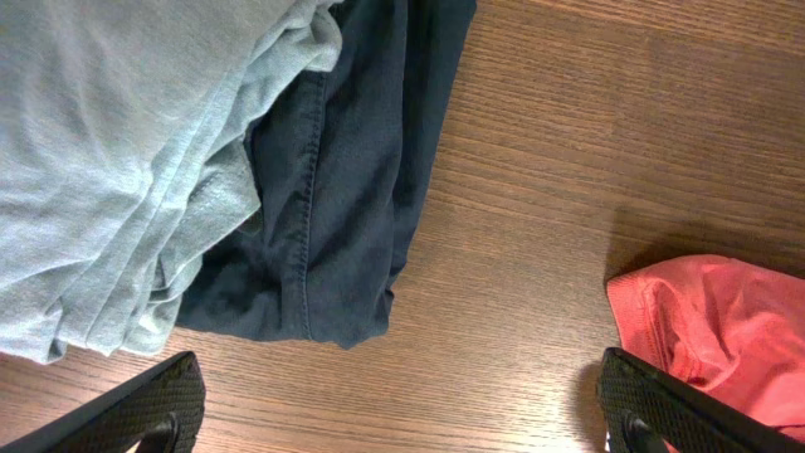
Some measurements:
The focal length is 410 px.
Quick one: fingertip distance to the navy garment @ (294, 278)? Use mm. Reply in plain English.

The navy garment @ (294, 278) is located 100 mm from the end effector's fingertips.

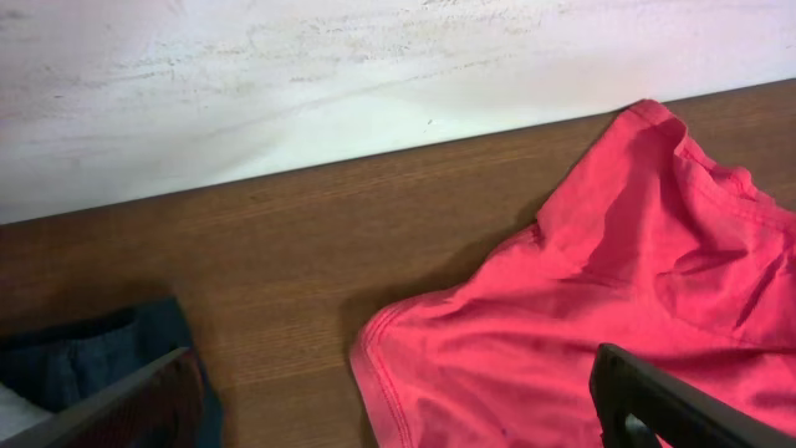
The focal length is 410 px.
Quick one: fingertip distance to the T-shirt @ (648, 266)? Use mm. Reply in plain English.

The T-shirt @ (648, 266) is located 259 mm from the end effector's fingertips.

